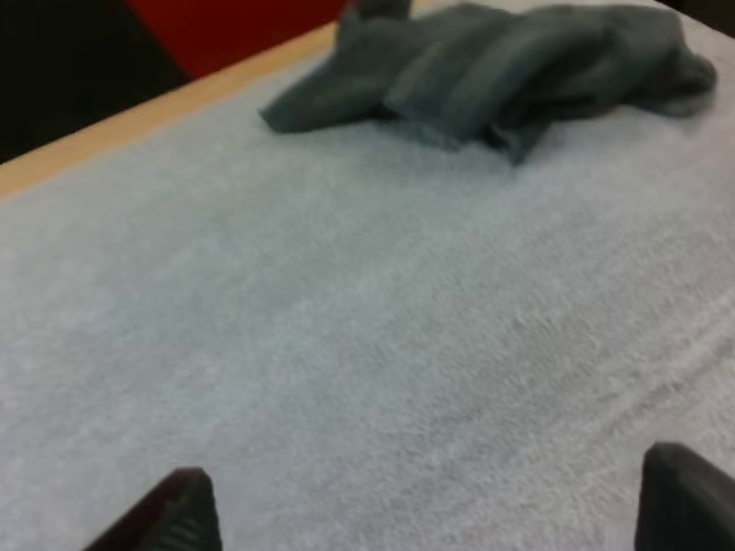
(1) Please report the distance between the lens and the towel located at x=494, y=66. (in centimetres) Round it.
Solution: 57 centimetres
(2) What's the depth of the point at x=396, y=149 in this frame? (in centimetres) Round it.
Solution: 58 centimetres
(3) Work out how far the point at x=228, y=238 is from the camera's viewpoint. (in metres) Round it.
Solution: 0.53 metres
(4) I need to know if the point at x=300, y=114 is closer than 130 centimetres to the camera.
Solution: yes
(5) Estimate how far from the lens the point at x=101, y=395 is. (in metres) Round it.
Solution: 0.45 metres
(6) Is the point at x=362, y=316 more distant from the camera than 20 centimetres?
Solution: yes
